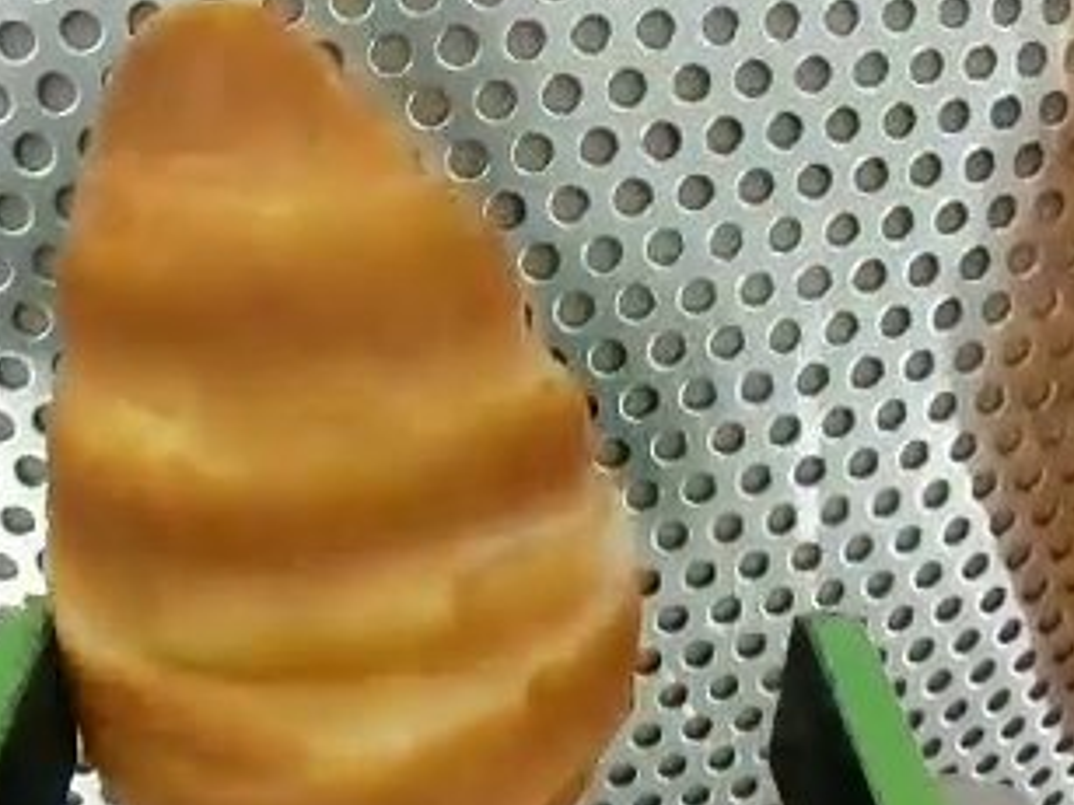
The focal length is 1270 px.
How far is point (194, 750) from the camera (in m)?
0.125
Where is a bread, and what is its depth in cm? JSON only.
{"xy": [344, 575], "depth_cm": 12.0}
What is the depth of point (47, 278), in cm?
15.4
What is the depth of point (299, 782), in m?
0.123
